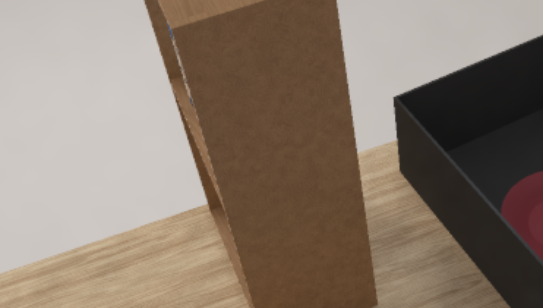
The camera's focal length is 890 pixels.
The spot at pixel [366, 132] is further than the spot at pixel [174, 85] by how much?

It's 4.4 feet farther away.

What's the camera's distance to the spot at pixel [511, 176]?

It's roughly 4.8 feet from the lens.

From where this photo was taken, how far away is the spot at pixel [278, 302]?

4.1 feet, roughly.

